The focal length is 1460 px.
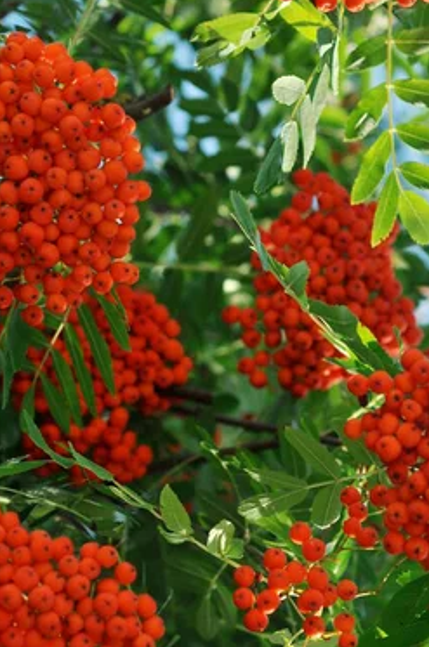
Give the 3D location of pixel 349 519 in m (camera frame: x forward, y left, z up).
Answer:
(2.28, -0.21, -0.31)

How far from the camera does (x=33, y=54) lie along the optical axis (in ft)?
7.76

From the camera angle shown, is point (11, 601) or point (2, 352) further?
point (2, 352)

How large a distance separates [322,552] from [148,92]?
157 centimetres

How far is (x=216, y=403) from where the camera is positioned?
304 centimetres

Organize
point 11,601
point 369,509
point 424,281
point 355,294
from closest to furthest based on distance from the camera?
point 11,601, point 369,509, point 355,294, point 424,281

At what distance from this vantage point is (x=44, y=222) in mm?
2322

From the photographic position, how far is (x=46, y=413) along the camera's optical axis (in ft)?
9.23

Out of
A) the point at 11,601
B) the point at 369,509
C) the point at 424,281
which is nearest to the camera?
the point at 11,601

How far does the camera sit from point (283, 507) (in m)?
2.32

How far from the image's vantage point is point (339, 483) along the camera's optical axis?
2.34 m

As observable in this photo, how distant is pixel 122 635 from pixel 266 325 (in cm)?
98

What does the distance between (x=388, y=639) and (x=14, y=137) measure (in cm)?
97

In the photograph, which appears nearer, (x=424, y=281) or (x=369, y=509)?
(x=369, y=509)

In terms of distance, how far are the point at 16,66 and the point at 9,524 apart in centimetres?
73

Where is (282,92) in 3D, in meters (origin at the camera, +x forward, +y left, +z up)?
(2.35, -0.11, 0.37)

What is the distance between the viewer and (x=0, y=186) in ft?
7.56

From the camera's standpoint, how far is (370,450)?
2.24 meters

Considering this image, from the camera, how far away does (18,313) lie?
2537mm

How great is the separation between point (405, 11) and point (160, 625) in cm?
133

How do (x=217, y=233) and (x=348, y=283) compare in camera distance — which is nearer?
(x=348, y=283)

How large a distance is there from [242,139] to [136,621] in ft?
5.41

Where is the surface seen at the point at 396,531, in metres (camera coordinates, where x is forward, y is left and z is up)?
(2.18, -0.27, -0.31)
